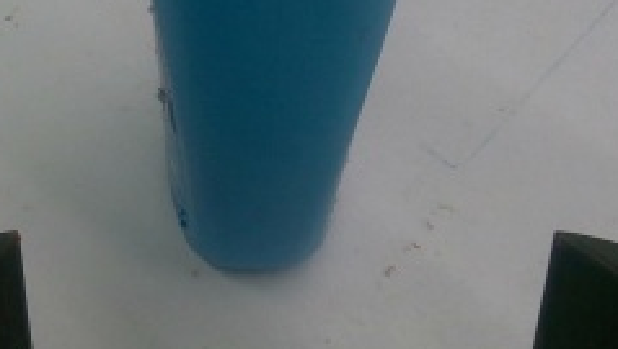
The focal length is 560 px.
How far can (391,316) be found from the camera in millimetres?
168

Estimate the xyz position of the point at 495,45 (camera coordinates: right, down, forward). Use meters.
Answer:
(0.068, -0.047, 0.225)

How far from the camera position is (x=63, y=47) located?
0.694 ft

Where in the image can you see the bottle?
[275,78]

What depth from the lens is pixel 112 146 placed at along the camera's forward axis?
0.630 ft

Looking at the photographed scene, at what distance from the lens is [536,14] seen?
0.234 m

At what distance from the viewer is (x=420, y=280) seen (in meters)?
0.175

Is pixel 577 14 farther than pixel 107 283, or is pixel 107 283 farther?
pixel 577 14

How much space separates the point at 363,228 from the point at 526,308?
0.052 metres

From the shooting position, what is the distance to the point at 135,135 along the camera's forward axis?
0.640ft

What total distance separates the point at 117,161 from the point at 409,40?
0.118m

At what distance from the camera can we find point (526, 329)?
16.9cm

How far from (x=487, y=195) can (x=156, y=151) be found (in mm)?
111

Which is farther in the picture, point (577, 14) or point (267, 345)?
point (577, 14)

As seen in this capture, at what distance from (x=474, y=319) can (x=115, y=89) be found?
0.145 m

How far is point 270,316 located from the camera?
166 millimetres

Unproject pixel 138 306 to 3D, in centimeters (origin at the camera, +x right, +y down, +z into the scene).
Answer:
(-5.2, 4.0, 16.4)
